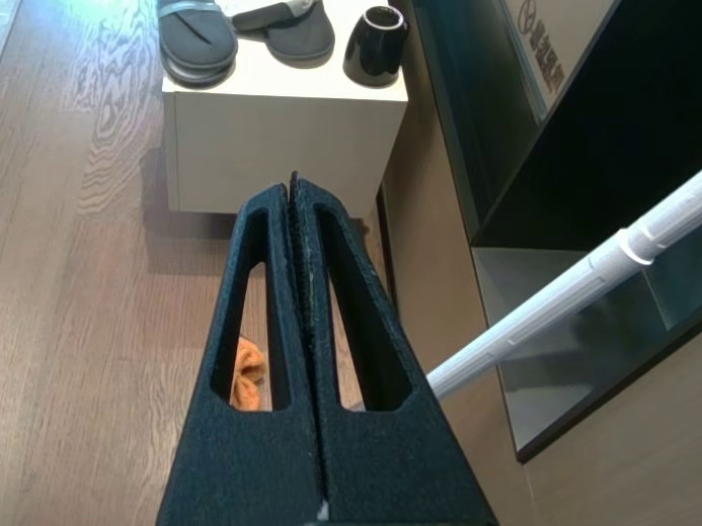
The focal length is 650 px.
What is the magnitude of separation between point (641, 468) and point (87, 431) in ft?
2.610

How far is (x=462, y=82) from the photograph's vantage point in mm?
1011

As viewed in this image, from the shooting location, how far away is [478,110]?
95.0 centimetres

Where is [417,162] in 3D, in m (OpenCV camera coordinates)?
(0.108, -0.174, 1.133)

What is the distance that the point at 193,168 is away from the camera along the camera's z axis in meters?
1.094

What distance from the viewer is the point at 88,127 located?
1.393 m

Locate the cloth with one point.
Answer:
(248,371)

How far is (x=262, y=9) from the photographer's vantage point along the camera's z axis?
996 mm

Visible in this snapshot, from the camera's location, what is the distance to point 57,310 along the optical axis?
3.738 ft

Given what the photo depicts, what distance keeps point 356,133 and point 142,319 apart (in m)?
0.512

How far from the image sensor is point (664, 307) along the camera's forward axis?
2.915ft

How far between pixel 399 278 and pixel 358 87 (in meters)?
0.361

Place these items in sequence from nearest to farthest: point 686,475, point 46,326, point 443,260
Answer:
1. point 686,475
2. point 443,260
3. point 46,326

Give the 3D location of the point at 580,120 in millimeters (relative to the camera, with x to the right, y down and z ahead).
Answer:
(252, -162, 774)

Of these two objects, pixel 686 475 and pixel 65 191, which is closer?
pixel 686 475

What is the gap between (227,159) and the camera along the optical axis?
3.560ft

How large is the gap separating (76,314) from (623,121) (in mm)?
919

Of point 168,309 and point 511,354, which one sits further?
point 168,309
